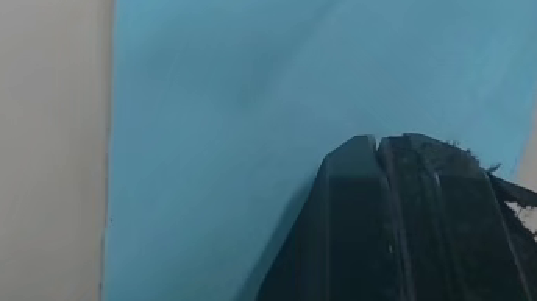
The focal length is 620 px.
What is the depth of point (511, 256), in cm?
6.4
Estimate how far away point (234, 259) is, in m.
0.08
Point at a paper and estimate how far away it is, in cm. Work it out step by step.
Position in the image: (291, 24)
Edge pixels: (113, 96), (531, 115)
Span in the image = sqrt((531 - 113)^2 + (115 - 96)^2) = 418 px
Actual span ≈ 7.1 cm
Distance = focal length * actual span / span in the image = 620 * 7.1 / 418 = 10.5 cm
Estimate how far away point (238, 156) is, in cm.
9.1
